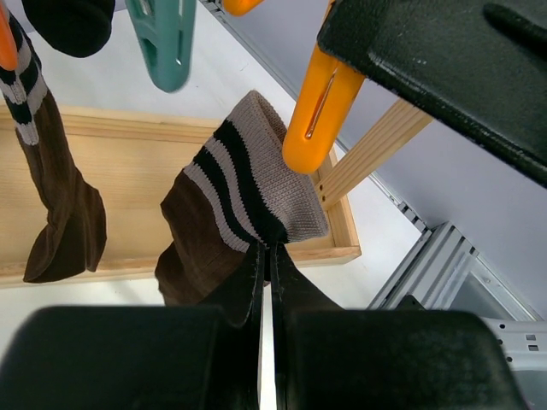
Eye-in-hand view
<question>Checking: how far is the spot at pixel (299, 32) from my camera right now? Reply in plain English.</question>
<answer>Along the camera's viewing axis, the spot at pixel (299, 32) is 0.683 m out.</answer>
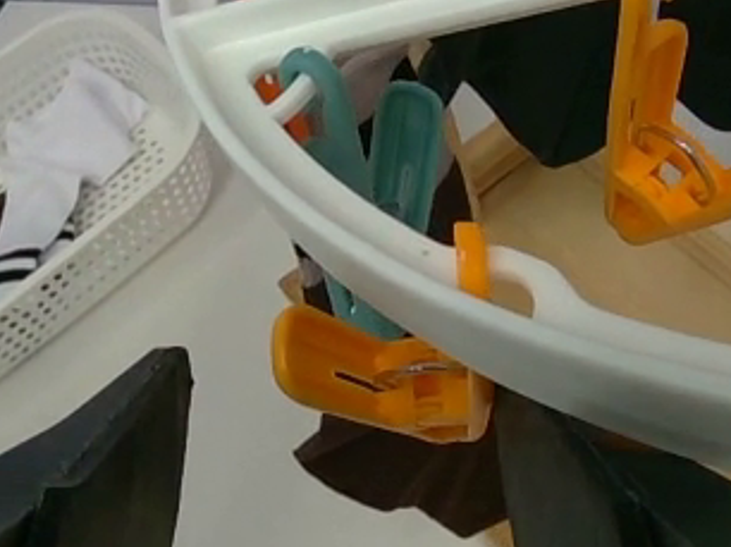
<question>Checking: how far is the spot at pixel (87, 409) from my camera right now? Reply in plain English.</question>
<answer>Along the camera's viewing axis, the spot at pixel (87, 409) is 0.118 m out.</answer>
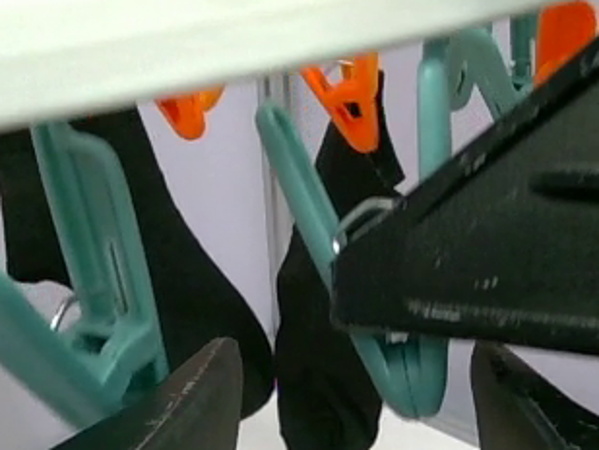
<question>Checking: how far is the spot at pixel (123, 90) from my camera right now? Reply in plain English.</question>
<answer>Along the camera's viewing axis, the spot at pixel (123, 90) is 0.102 m out.</answer>
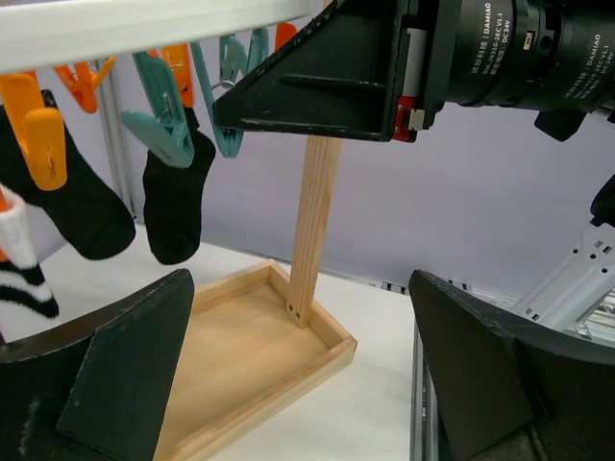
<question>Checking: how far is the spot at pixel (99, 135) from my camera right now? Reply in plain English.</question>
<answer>Along the camera's viewing axis, the spot at pixel (99, 135) is 0.792 m out.</answer>
